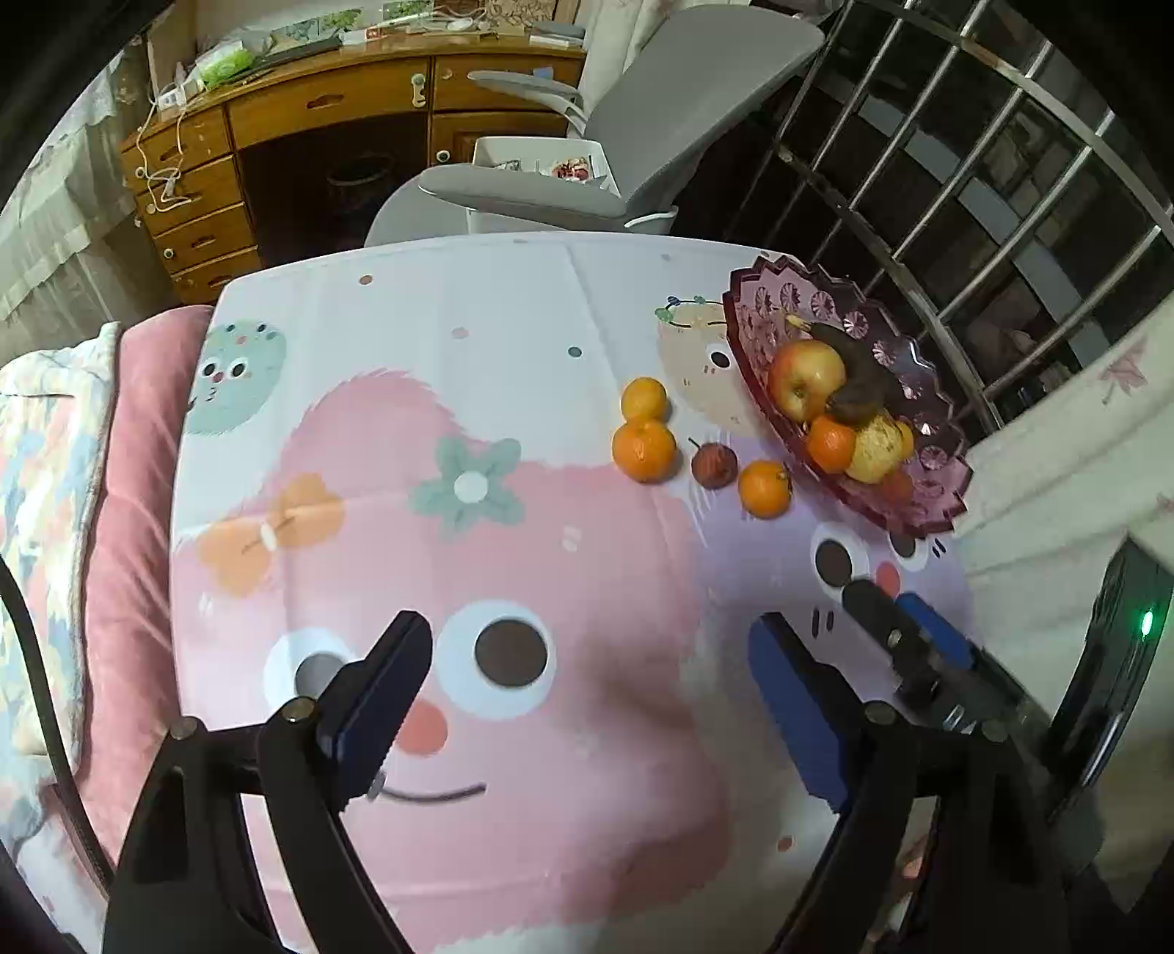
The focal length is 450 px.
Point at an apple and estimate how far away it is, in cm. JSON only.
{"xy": [804, 379], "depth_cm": 30.0}
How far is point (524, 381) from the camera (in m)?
0.315
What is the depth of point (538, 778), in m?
0.217
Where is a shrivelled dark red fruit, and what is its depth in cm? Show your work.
Location: (714, 464)
Endpoints: (715, 442), (715, 490)
Apparent span = 490 - 442 = 48 px
Physical span ~ 3.3 cm
Depth = focal length * physical span / apparent span = 450 * 3.3 / 48 = 30.9 cm
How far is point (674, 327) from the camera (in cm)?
37.0
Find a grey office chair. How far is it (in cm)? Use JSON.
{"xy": [661, 133], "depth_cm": 46.5}
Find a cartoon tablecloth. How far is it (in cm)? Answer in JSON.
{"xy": [514, 382], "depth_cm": 31.3}
